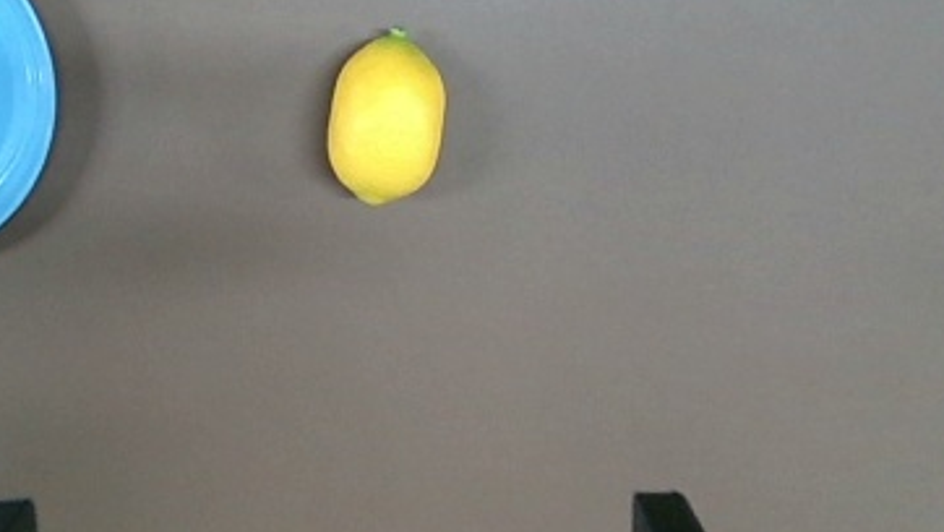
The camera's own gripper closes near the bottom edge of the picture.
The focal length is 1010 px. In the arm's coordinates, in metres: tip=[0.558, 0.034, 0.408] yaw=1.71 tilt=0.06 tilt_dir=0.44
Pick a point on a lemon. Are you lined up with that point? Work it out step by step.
Lemon: at (387, 116)
Going straight down, the gripper lands at: (364, 141)
Offset right in the picture ≈ 0.011 m
Offset up in the picture ≈ 0.013 m
Picture right, in the arm's axes = (cos(yaw), sin(yaw)) = (cos(1.71), sin(1.71)) = (-0.139, 0.990)
Picture up, in the arm's axes = (-sin(yaw), cos(yaw)) = (-0.990, -0.139)
Move = offset right × picture right + offset up × picture up = 0.011 × (-0.139, 0.990) + 0.013 × (-0.990, -0.139) = (-0.014, 0.009) m
New position = tip + move = (0.558, 0.034) + (-0.014, 0.009) = (0.544, 0.043) m
Length of the move = √((-0.014)² + 0.009²) = 0.017 m
Lined up (within 0.02 m)? 0.017 < 0.02, so yes
